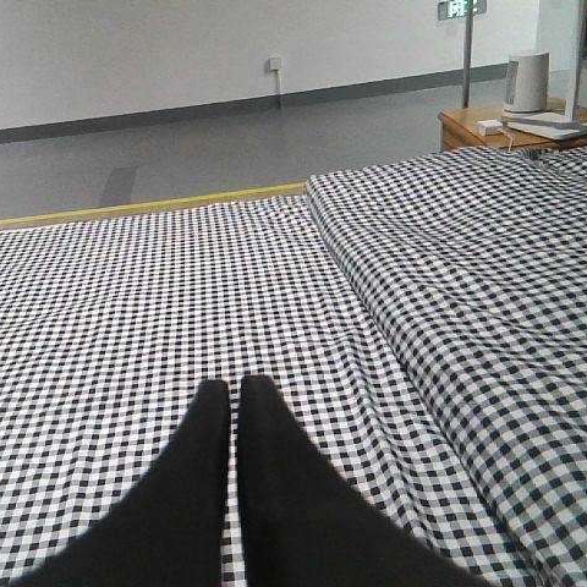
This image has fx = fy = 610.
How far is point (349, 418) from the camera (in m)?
0.756
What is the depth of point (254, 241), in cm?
127.6
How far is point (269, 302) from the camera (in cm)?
104.2
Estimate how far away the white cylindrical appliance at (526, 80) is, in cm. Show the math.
Real size ≈ 17.4 cm
Edges: (525, 112), (528, 51)
Size in the image = √((528 - 525)² + (112 - 51)²) = 61 px
Distance from the camera = focal length · real size / size in the image = 610 · 17.4 / 61 = 174.0 cm
